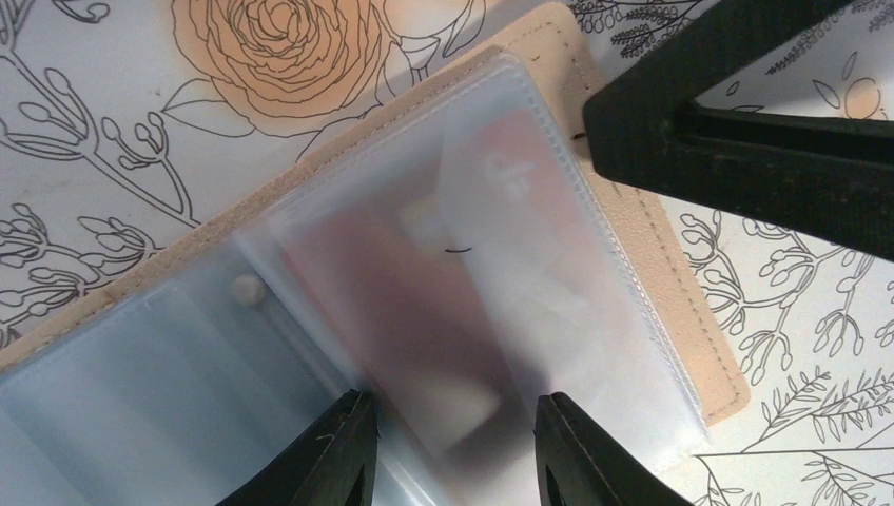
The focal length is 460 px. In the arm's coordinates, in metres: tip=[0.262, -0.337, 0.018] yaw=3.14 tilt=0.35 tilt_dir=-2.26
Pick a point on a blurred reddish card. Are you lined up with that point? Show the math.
Blurred reddish card: pixel (411, 337)
Spot straight below the gripper: (457, 416)
Offset right in the picture ≈ -0.009 m
Offset up in the picture ≈ 0.018 m
Picture right, in the arm's axes = (cos(yaw), sin(yaw)) = (cos(3.14), sin(3.14)) = (-1.000, 0.002)
Picture up, in the arm's axes = (-sin(yaw), cos(yaw)) = (-0.002, -1.000)
Move = offset right × picture right + offset up × picture up = -0.009 × (-1.000, 0.002) + 0.018 × (-0.002, -1.000) = (0.009, -0.018) m
Target = tip + move = (0.262, -0.337) + (0.009, -0.018) = (0.271, -0.355) m
Distance to move = √(0.009² + (-0.018)²) = 0.02012 m
Lined up (within 0.02 m)? 0.02012 ≥ 0.02, so no
